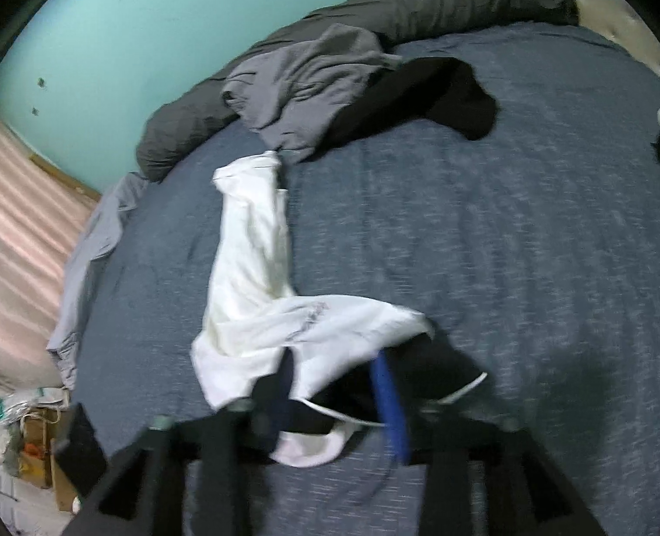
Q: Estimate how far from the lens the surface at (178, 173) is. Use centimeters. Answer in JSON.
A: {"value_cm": 82.7}
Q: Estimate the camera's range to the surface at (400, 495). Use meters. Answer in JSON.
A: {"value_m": 0.135}
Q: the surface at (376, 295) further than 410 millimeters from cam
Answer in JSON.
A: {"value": false}
